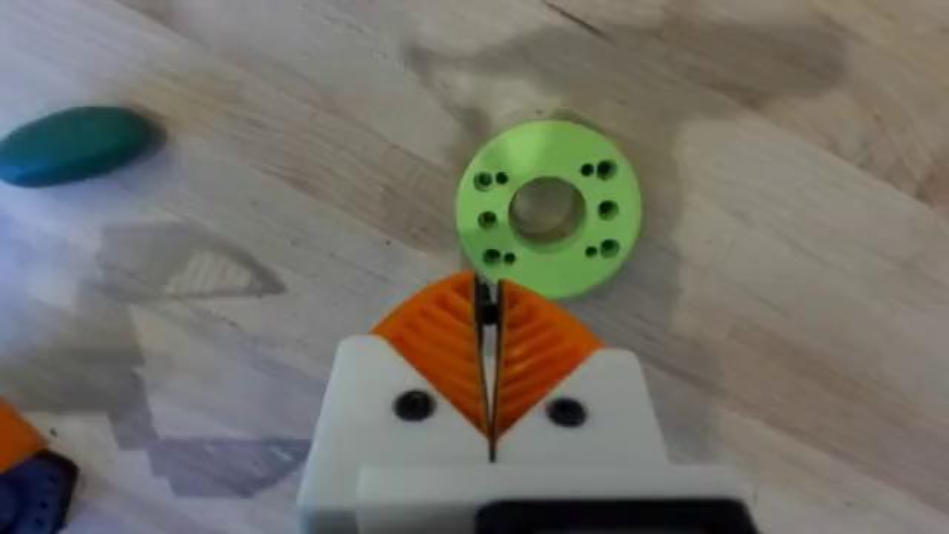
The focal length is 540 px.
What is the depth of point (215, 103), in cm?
27.9
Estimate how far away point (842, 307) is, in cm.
28.4
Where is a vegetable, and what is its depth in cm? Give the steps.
Position in the image: (77, 144)
Endpoints: (73, 107), (87, 178)
Size in pixels = sqrt((87 - 73)^2 + (178 - 107)^2) = 72 px
Real size ≈ 3.5 cm
Distance from the camera = focal length * real size / size in pixels = 540 * 3.5 / 72 = 26.2 cm
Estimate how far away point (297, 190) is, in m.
0.29
